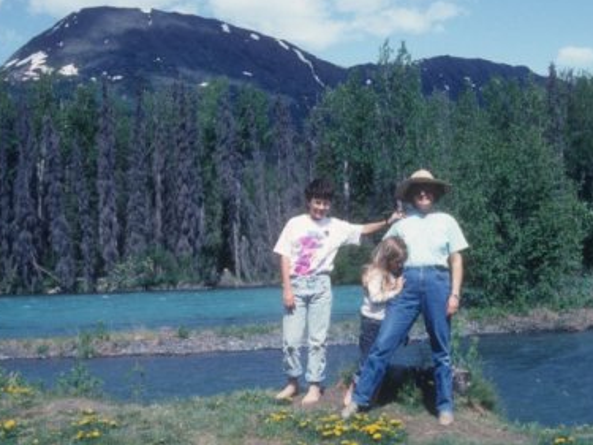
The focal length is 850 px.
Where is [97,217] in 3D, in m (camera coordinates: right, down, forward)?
(-17.45, -0.39, 76.31)

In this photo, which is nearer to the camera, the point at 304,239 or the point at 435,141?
the point at 304,239

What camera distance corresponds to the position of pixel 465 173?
138ft

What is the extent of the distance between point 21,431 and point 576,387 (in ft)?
49.1

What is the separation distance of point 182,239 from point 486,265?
41495mm

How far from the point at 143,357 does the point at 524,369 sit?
13885 millimetres

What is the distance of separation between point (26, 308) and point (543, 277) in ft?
103

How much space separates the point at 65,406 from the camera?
33.7 ft

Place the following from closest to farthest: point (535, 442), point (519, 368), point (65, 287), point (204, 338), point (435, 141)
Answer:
1. point (535, 442)
2. point (519, 368)
3. point (204, 338)
4. point (435, 141)
5. point (65, 287)

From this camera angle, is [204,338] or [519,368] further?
[204,338]

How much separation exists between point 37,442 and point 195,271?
6475 centimetres

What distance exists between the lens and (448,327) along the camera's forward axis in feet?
29.3

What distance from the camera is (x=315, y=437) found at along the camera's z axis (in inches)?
331

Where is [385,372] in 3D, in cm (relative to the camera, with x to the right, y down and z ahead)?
(99, 169, 948)

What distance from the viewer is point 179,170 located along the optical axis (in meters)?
77.9

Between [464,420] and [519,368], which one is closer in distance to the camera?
[464,420]

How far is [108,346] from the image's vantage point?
106ft

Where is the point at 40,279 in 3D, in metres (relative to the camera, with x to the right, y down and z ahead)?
(-20.75, 4.65, 70.61)

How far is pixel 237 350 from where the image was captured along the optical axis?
3130 cm

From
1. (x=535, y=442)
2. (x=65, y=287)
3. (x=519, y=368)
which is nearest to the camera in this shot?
(x=535, y=442)

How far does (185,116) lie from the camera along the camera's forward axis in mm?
78591

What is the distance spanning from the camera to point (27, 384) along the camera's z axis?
11995 millimetres

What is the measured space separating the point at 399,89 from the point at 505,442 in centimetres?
5339
